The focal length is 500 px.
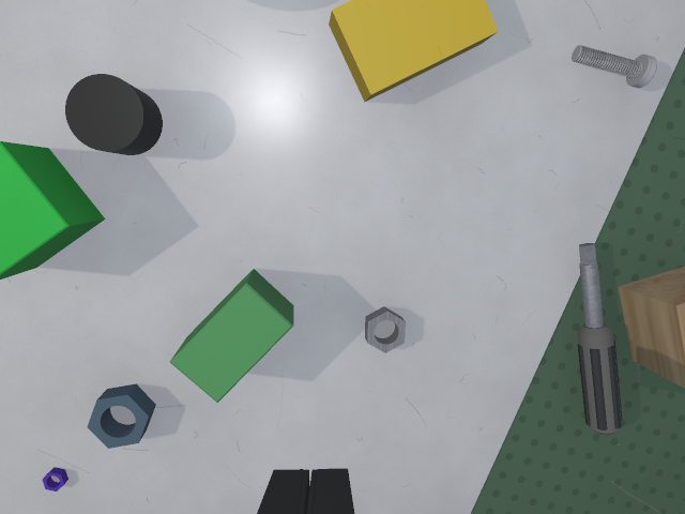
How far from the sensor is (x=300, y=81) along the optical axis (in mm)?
242

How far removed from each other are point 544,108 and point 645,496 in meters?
0.234

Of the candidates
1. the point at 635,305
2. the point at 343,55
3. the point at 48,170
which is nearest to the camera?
the point at 48,170

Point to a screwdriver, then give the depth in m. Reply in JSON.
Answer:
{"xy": [597, 353], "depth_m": 0.259}

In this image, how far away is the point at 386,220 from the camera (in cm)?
25.6

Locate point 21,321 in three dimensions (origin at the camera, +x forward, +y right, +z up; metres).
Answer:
(0.246, -0.158, -0.032)

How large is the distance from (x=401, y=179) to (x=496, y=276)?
2.86 inches

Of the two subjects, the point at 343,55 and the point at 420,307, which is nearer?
the point at 343,55

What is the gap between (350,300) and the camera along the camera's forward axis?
0.854ft

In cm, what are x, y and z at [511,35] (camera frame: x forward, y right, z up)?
(24.8, 8.4, 11.0)

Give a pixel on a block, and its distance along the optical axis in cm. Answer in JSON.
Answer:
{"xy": [234, 336], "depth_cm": 21.8}

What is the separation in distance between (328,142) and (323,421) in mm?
146

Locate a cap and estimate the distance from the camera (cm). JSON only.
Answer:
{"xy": [112, 116], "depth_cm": 20.8}

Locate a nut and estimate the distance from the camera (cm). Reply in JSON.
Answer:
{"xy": [389, 341], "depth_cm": 25.9}

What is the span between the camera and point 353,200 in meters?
0.253

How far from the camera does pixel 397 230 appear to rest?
257mm

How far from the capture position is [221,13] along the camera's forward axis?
0.234 meters

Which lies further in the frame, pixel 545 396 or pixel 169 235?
pixel 545 396

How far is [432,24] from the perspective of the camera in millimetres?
224

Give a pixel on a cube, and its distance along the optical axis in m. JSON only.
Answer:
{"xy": [37, 208], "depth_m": 0.201}

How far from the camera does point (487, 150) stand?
0.256 meters

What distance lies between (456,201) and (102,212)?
17.6 cm
